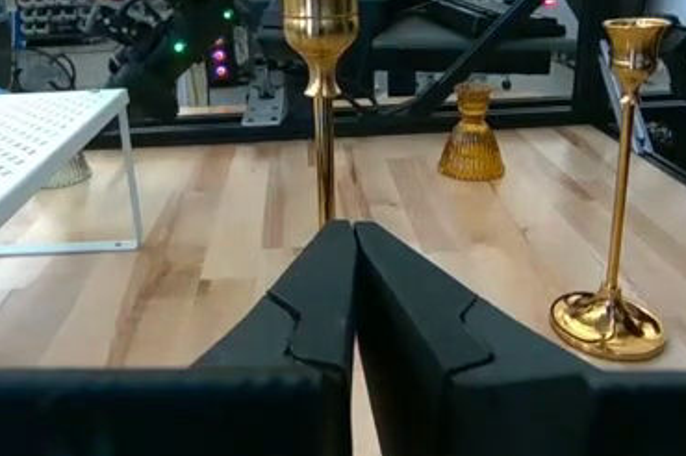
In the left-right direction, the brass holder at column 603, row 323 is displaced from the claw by 7.2 in right.
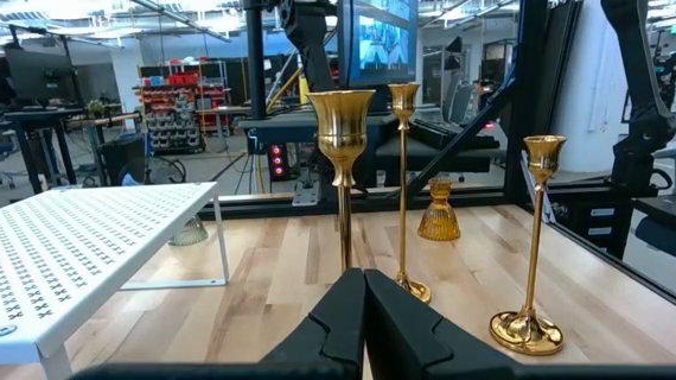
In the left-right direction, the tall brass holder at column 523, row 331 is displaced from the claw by 7.2 in right.
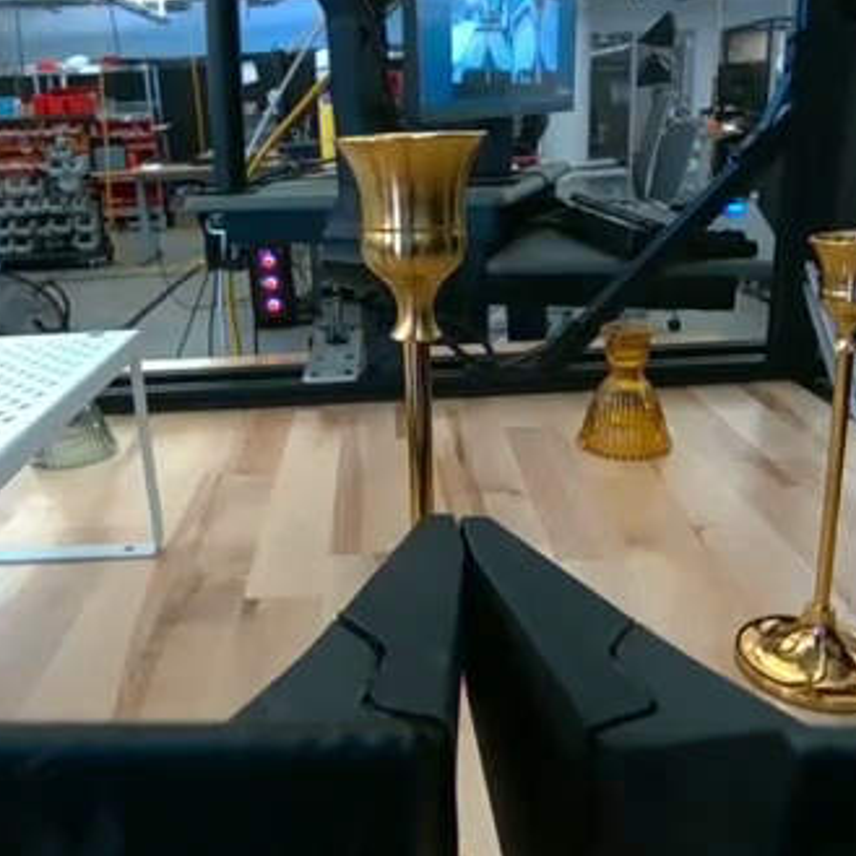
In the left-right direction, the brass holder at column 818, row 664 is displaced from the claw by 7.2 in right.
